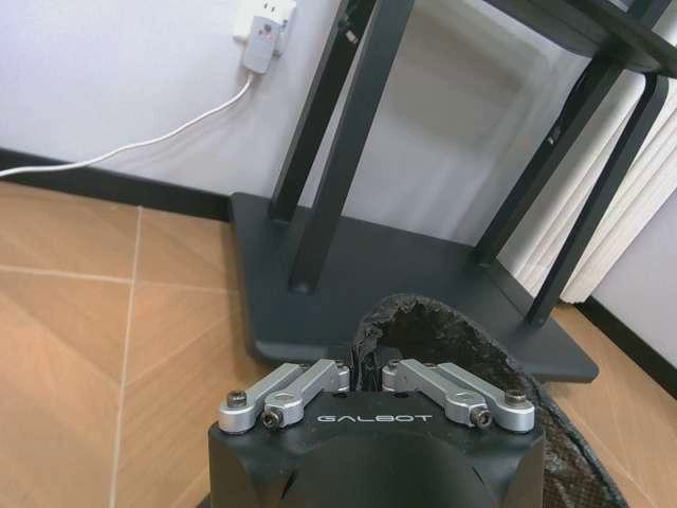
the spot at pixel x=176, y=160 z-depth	782 mm
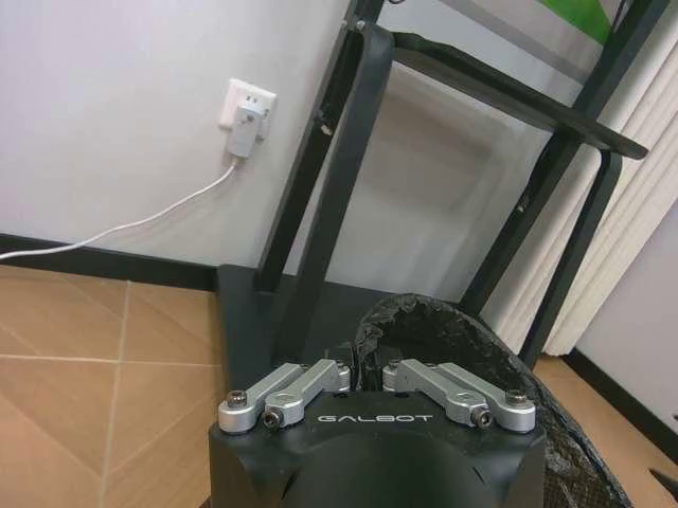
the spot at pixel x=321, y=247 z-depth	601 mm
